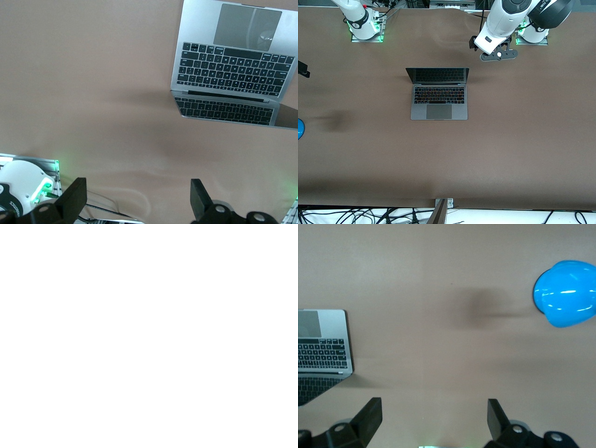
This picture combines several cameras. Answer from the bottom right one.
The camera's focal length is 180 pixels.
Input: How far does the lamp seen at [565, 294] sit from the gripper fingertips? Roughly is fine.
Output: 27 cm
